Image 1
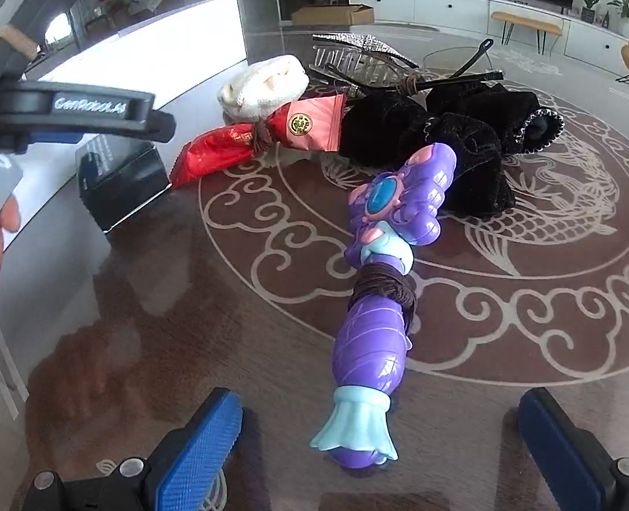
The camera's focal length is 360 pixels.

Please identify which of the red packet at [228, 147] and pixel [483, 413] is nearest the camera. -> Pixel [483, 413]
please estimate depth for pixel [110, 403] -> 12.8 centimetres
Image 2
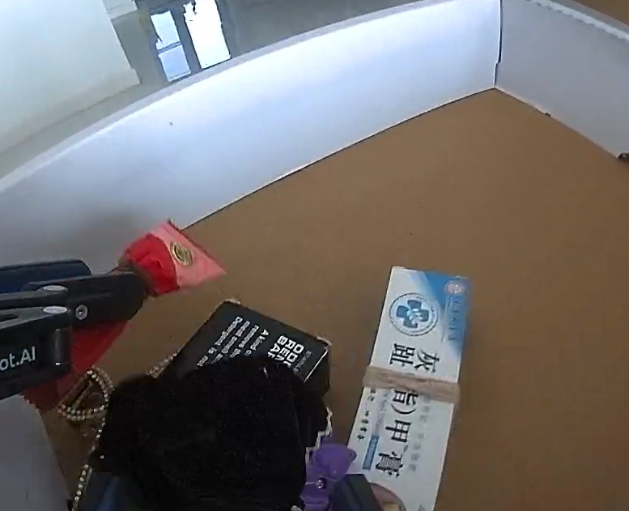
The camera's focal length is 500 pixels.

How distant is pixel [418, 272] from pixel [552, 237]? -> 11.1 centimetres
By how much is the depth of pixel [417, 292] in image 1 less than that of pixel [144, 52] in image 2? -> 197.9 centimetres
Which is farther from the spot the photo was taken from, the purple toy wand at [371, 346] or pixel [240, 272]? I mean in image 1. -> Pixel [240, 272]
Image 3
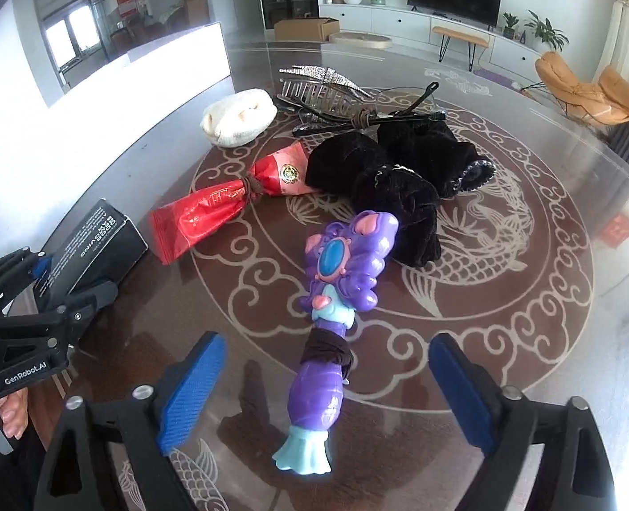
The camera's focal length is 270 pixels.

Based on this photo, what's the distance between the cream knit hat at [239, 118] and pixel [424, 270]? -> 18.1 centimetres
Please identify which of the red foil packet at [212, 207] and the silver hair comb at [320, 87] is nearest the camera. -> The red foil packet
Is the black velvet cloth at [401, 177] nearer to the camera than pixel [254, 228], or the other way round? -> The black velvet cloth at [401, 177]
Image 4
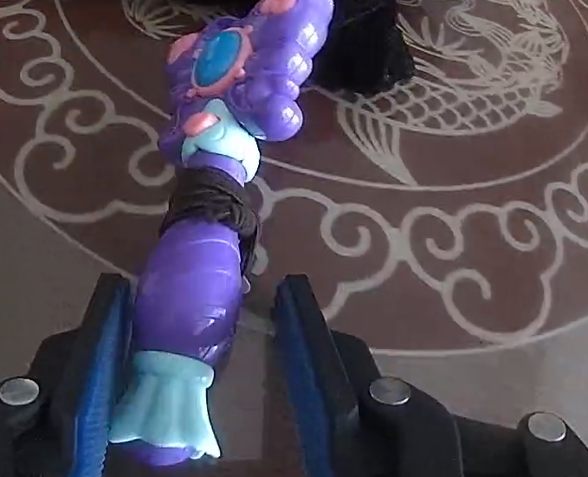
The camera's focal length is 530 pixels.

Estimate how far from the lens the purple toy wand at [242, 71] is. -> 12.9 centimetres
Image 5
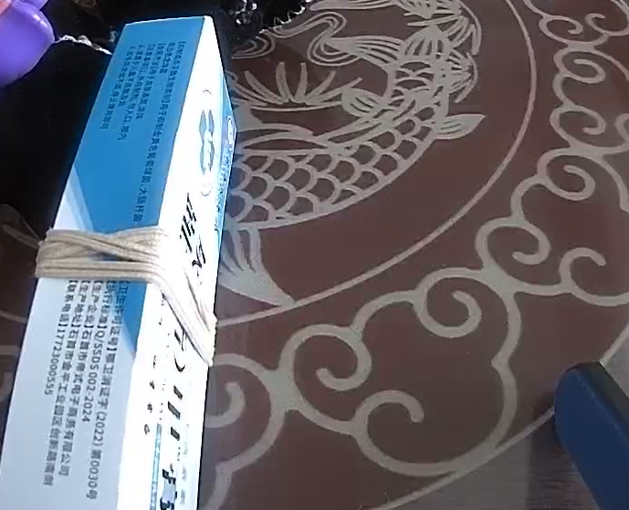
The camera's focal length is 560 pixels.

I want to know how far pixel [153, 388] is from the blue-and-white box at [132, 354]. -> 0.9 centimetres
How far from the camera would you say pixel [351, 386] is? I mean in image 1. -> 9.6 centimetres
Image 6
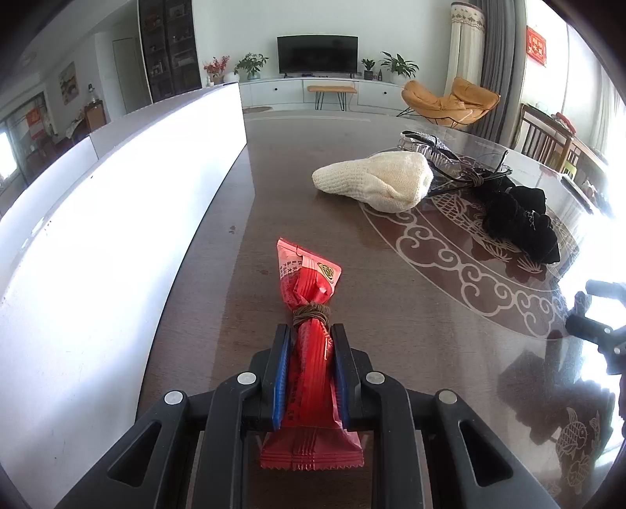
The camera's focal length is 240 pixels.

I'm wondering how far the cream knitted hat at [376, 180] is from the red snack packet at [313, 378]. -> 14.8 centimetres
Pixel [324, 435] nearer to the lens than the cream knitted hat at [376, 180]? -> Yes
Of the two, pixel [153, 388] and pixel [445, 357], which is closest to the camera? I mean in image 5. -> Pixel [153, 388]
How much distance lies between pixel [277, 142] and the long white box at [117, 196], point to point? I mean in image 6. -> 27.8 centimetres
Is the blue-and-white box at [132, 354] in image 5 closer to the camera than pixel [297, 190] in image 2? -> Yes
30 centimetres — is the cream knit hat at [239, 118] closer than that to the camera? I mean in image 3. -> Yes
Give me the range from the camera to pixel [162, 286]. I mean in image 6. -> 14.2 centimetres
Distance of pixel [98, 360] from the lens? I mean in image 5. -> 8.2 centimetres
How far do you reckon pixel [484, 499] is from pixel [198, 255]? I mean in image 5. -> 7.8 centimetres
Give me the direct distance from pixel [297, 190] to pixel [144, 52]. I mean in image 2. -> 216.1 centimetres
